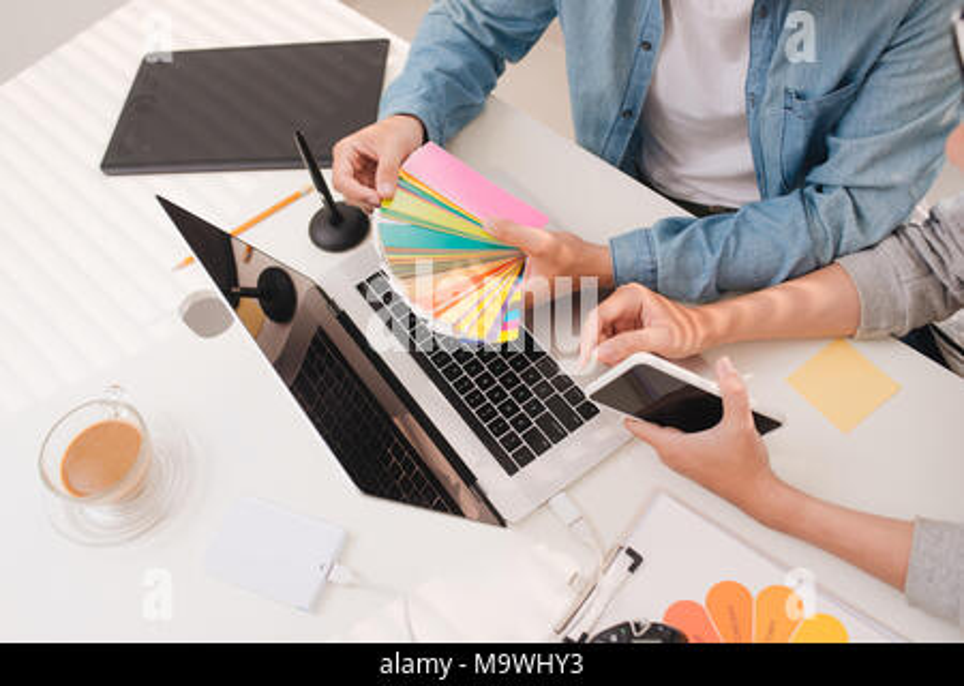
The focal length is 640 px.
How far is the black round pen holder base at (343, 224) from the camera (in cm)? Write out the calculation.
Edges: (308, 227), (371, 227)
Real size across the line of sight ≈ 8.9 cm
Size in the image = 371 - 308 = 63 px
Depth = focal length · real size / size in the image = 640 · 8.9 / 63 = 90.4 cm
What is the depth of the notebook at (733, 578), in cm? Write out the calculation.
Edges: (567, 635), (901, 637)
Real size across the line of sight ≈ 35.8 cm
Size in the image = √((901 - 567)² + (637 - 635)²) = 334 px
Depth = focal length · real size / size in the image = 640 · 35.8 / 334 = 68.6 cm
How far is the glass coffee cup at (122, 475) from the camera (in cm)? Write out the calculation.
Edges: (113, 387), (112, 545)
Real size across the line of sight ≈ 18.8 cm
Size in the image = √((113 - 112)² + (545 - 387)²) = 158 px
Depth = focal length · real size / size in the image = 640 · 18.8 / 158 = 76.2 cm
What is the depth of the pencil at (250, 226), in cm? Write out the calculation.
Edges: (174, 269), (312, 186)
Real size across the line of sight ≈ 24.0 cm
Size in the image = √((312 - 174)² + (269 - 186)²) = 161 px
Depth = focal length · real size / size in the image = 640 · 24.0 / 161 = 95.4 cm
